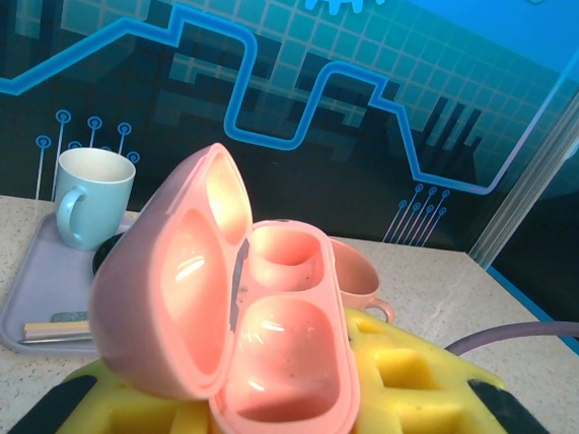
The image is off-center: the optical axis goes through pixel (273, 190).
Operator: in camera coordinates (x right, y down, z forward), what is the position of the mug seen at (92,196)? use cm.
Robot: (-19.7, 0.7, 42.7)
